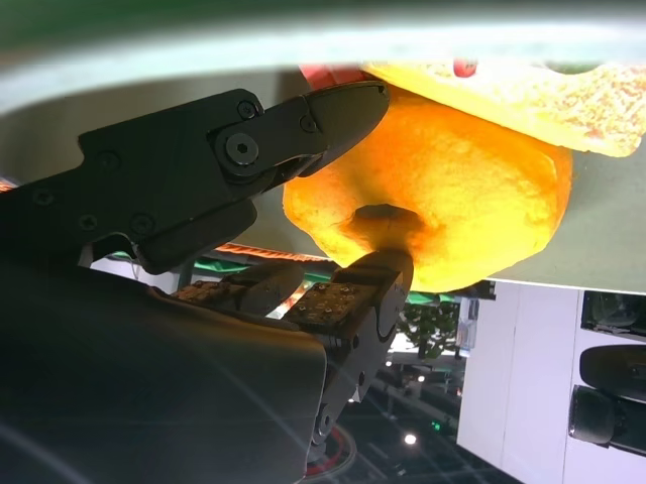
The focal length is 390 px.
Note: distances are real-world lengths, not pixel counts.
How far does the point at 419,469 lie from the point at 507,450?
271.5 cm

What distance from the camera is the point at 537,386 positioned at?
220.8 cm

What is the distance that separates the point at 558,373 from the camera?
6.966 feet

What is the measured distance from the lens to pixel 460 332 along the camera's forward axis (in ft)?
3.825

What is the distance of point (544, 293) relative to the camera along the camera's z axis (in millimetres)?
2288

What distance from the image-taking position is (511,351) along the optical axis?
94.31 inches

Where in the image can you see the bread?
(454, 192)

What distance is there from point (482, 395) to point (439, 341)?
81.83 inches

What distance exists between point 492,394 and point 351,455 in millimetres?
3050

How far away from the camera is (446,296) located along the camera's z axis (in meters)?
1.161

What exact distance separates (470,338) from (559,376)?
4.446 ft

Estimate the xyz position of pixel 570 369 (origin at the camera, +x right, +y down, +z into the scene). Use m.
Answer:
(1.302, 0.686, 2.075)

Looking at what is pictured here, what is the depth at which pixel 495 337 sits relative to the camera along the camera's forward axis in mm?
2516

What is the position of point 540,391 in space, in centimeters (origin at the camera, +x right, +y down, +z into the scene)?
(120.3, 84.9, 219.1)

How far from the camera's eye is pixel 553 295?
2.236 m
